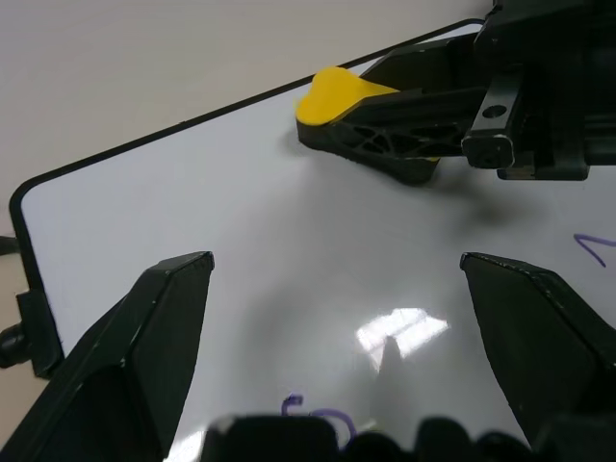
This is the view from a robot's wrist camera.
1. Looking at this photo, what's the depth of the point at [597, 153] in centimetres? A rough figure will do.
~12 cm
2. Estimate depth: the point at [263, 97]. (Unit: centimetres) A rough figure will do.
~21 cm
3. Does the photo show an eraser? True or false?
true
